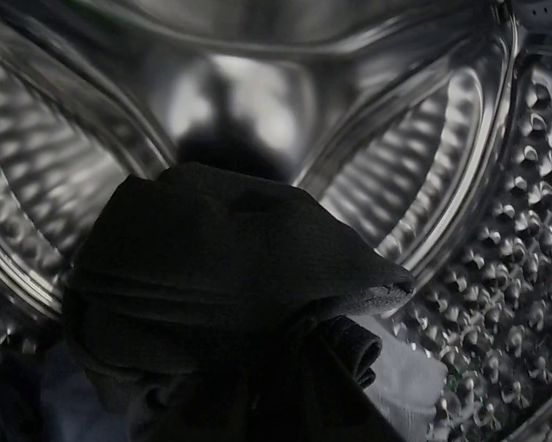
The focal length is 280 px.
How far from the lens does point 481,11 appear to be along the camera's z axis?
0.492 feet

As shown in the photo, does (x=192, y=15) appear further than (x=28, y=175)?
No

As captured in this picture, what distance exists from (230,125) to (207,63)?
35 mm

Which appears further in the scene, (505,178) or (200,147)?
(505,178)

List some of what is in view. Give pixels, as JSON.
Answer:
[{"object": "dark garment", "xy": [226, 263]}]

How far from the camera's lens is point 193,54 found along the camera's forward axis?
0.121 m

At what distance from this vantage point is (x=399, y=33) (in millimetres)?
141

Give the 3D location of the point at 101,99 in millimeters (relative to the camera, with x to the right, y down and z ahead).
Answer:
(-94, -62, 122)

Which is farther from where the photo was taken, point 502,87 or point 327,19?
point 502,87

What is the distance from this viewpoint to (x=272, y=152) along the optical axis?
149 millimetres

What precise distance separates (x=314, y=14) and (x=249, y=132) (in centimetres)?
7.5

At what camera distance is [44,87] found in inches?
4.58

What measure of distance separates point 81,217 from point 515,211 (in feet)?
1.179

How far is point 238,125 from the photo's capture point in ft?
0.462

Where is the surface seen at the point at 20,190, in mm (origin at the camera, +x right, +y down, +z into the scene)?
(-182, -15, 150)

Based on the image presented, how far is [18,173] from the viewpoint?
0.143m

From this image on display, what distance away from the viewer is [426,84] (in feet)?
0.552

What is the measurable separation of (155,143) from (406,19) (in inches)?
6.96
